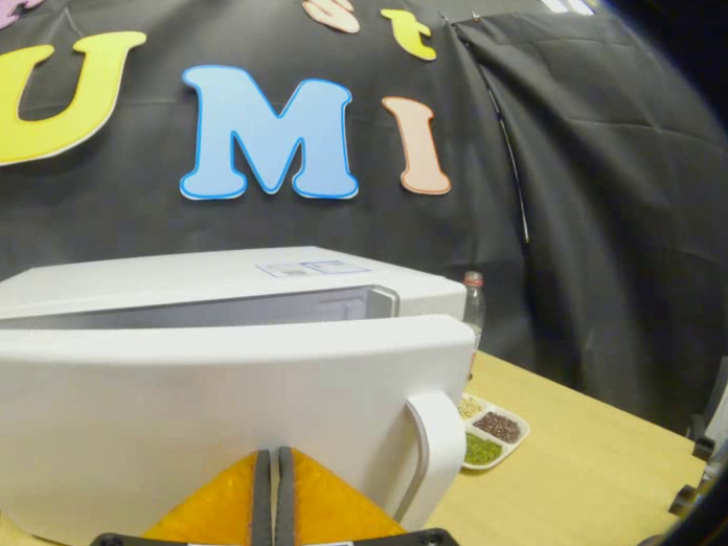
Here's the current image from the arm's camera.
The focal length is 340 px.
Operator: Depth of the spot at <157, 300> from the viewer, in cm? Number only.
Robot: 16.2
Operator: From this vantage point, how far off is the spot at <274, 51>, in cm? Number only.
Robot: 56.9
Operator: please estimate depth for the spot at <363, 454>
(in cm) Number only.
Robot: 14.8
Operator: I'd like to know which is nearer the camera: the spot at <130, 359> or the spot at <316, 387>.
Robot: spot at <130, 359>
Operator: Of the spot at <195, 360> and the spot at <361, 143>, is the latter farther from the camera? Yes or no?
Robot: Yes
